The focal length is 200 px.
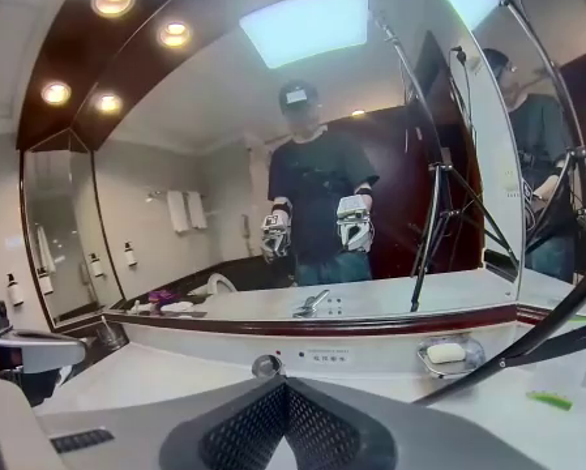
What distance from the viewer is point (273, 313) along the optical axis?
722 millimetres

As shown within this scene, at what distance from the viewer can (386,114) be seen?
57.65 inches

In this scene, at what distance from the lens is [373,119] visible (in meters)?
1.49

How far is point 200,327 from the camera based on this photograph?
17.14 inches

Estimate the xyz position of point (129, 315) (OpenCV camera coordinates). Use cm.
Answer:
(-62.2, 27.8, 57.1)

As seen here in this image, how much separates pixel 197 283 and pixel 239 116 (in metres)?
1.64

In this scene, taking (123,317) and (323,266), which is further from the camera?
(323,266)

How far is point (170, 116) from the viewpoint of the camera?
1496 millimetres

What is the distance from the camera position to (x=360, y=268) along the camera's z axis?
0.89 metres

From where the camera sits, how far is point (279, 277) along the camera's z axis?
6.730ft

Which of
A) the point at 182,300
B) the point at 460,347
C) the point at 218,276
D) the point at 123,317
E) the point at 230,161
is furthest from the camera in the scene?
the point at 230,161

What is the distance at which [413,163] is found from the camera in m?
1.44

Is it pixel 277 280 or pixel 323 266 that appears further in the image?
pixel 277 280

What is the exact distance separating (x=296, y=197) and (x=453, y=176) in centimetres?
63.4

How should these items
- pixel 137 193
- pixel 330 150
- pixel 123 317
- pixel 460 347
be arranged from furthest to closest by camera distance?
pixel 137 193, pixel 330 150, pixel 123 317, pixel 460 347

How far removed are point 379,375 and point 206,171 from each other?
228.4 centimetres

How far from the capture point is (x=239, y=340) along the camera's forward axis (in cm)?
40.2

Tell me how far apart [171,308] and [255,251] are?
3.678ft

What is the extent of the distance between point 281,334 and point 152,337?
1.725 ft

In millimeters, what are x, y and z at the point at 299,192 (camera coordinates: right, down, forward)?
(31, -200, 936)

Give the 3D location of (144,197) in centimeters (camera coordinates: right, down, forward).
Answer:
(-118.3, -34.3, 137.8)

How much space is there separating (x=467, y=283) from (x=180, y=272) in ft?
6.31

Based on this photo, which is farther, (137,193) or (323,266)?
(137,193)
